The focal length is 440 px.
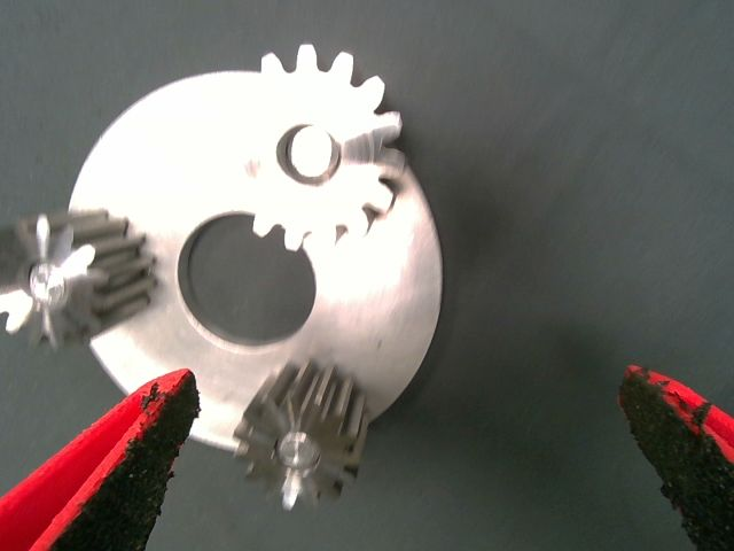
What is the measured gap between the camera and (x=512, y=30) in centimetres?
13.0

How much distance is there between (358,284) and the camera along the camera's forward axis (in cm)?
14.8

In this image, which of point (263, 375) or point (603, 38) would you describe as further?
point (263, 375)

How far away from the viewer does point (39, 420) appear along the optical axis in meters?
0.19

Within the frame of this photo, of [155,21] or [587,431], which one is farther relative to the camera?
[587,431]

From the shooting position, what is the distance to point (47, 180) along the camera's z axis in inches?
6.13

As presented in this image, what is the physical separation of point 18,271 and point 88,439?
0.08 metres

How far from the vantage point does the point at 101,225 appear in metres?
0.14

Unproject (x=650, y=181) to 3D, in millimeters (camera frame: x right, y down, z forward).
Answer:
(86, -27, 135)

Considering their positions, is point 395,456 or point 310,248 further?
point 395,456

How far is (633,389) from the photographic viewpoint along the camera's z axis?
93mm

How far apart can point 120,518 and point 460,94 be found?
0.13 meters

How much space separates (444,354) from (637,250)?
0.07 m

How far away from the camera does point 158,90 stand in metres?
0.14

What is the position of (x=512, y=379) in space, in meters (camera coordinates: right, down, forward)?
(0.050, 0.040, 0.158)

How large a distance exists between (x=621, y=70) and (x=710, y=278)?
0.07 m

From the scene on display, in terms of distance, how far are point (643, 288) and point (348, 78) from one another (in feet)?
0.38

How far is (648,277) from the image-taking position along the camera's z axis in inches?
5.60

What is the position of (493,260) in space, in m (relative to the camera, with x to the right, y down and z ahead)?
(0.040, -0.003, 0.148)

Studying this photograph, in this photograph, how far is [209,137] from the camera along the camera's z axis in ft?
0.45

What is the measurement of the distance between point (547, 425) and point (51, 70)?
21.3cm
